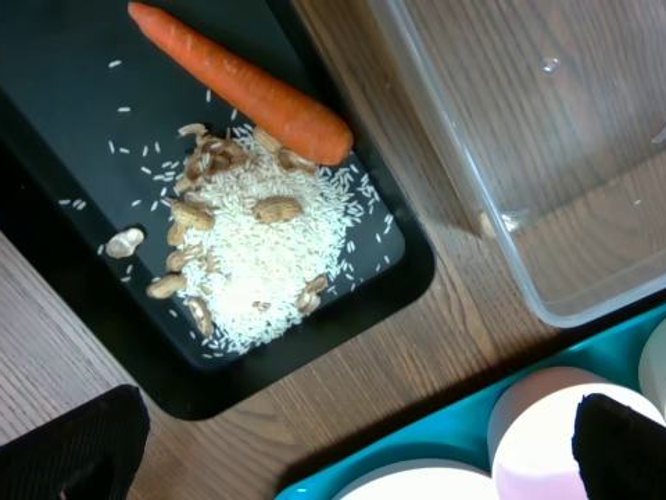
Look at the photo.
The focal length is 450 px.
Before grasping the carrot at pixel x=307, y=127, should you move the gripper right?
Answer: No
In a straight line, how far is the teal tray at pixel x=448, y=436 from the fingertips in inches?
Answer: About 10.6 inches
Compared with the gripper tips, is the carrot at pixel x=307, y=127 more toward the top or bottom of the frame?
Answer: Top
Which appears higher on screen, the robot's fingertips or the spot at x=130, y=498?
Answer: The robot's fingertips
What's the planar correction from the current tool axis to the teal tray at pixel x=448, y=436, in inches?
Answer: Right: 2.6 inches, down: 7.8 inches
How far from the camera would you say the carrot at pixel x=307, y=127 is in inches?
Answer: About 9.3 inches
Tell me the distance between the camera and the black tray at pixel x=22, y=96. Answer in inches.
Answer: About 9.7 inches
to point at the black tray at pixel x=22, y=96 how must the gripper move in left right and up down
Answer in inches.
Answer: Left: 7.4 inches, up: 1.6 inches
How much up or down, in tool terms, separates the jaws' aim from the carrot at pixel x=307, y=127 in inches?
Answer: Up: 1.0 inches
